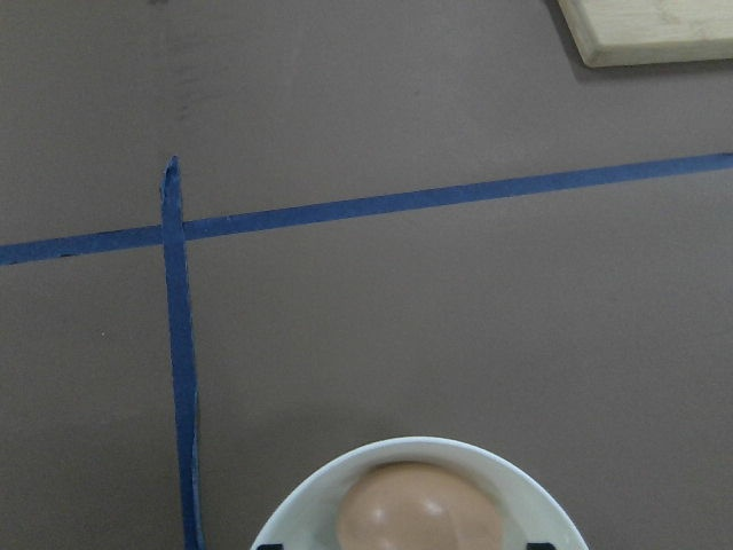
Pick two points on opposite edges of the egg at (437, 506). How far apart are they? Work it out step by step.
Actual span ≈ 5.9 cm
Opposite edges: (339, 506), (496, 506)
Span in the image = 496 − 339 = 157 px
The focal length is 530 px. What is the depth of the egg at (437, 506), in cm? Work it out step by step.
Depth = focal length × actual span / span in the image = 530 × 5.9 / 157 = 19.9 cm
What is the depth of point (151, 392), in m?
0.226
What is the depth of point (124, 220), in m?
0.251
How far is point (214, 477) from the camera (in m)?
0.216
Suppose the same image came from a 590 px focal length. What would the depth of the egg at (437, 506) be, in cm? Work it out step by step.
Depth = focal length × actual span / span in the image = 590 × 5.9 / 157 = 22.2 cm
